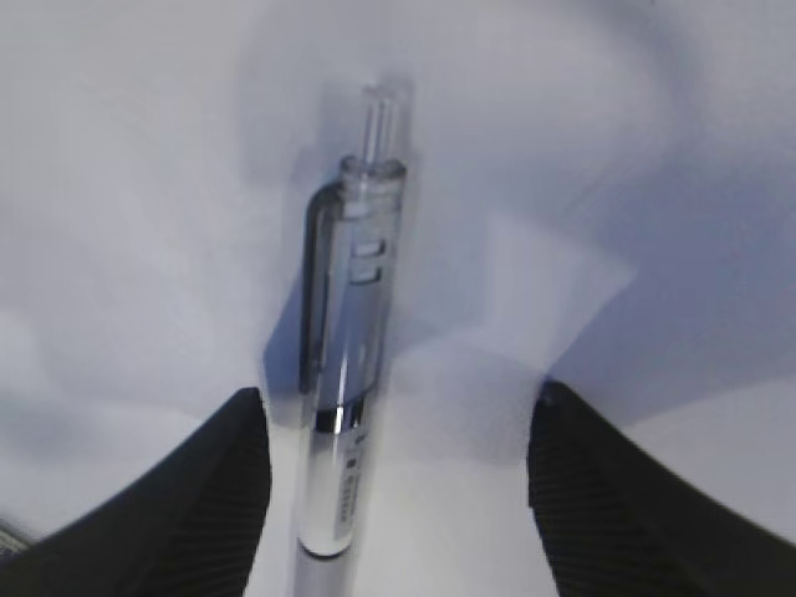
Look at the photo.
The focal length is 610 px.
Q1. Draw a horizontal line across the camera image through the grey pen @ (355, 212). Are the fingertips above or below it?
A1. Below

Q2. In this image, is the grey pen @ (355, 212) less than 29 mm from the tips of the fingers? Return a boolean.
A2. False

